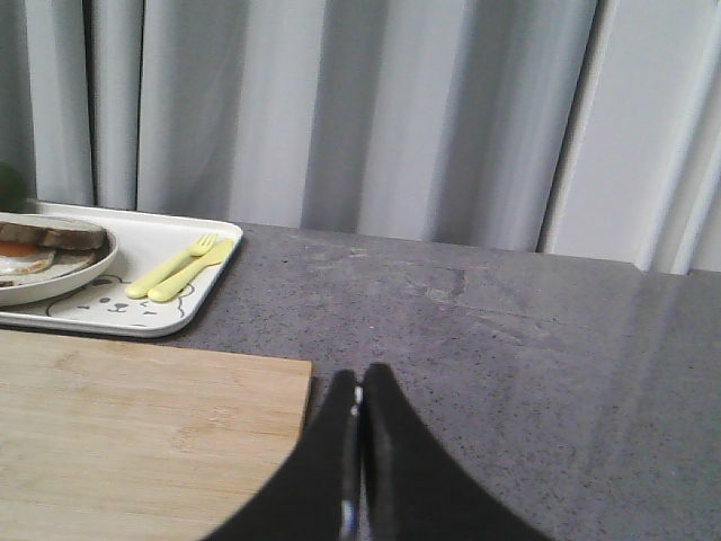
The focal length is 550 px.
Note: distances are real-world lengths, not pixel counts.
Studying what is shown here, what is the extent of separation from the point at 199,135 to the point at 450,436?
55.3 cm

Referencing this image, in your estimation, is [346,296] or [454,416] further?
[346,296]

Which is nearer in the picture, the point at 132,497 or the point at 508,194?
the point at 132,497

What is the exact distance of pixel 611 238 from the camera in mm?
732

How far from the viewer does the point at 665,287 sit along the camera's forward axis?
0.68m

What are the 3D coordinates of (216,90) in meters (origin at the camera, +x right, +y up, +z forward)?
(-0.196, 0.222, 0.737)

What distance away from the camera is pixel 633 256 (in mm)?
738

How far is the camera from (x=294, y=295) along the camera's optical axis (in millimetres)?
565

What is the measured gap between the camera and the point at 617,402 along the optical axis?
1.461 ft

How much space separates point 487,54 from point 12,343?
589 mm

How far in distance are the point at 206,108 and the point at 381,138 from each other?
0.783 ft

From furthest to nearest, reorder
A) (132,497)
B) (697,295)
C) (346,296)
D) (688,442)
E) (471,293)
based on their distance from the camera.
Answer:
(697,295) > (471,293) > (346,296) > (688,442) > (132,497)

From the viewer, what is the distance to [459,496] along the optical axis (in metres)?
0.07

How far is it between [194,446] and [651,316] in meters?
0.49

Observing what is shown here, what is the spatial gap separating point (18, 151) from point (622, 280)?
0.82 metres

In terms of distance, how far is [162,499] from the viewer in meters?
0.29

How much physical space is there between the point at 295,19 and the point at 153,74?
0.20 metres

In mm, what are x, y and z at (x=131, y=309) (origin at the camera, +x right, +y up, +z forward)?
(-210, -46, 501)

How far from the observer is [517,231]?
30.09 inches

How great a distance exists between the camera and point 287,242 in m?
0.70

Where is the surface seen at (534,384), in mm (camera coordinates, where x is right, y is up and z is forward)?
(141, -105, 458)

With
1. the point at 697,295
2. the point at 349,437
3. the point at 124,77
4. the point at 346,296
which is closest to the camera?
the point at 349,437

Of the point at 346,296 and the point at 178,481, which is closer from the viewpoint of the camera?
the point at 178,481
